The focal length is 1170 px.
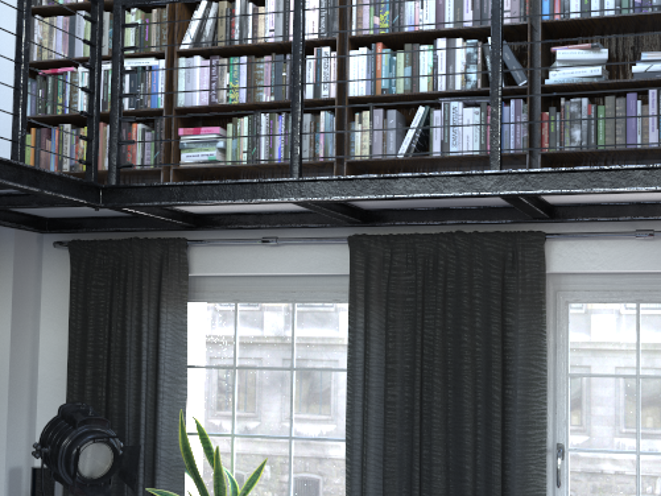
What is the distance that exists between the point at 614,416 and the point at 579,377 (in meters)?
0.23

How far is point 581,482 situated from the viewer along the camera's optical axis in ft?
17.4

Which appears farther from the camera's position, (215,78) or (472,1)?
(215,78)

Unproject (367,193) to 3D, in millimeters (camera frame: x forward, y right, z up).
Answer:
(4665, 148, 218)

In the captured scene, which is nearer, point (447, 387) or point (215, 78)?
point (447, 387)

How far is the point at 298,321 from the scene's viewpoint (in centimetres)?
587

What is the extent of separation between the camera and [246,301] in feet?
19.5

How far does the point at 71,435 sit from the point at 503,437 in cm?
191

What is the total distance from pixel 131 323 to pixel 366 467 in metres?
1.43

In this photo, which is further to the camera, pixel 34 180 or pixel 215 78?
pixel 215 78

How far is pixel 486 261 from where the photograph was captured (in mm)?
5304

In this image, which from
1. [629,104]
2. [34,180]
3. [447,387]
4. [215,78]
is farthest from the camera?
[215,78]

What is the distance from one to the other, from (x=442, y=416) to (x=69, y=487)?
170 centimetres

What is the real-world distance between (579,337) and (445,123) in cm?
116

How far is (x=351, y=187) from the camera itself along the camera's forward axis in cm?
469

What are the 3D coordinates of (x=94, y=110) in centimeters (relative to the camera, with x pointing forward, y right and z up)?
(505, -101, 59)

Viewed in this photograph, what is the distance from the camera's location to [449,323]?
5359 millimetres

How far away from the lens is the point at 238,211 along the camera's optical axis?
576 cm

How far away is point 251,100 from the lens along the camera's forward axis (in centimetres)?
563

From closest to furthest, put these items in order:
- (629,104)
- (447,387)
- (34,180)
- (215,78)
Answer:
1. (34,180)
2. (629,104)
3. (447,387)
4. (215,78)

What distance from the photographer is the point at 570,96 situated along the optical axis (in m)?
5.29

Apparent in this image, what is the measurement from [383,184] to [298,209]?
1.04m

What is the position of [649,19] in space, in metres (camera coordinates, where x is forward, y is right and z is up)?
(5.04, 1.38, 0.99)
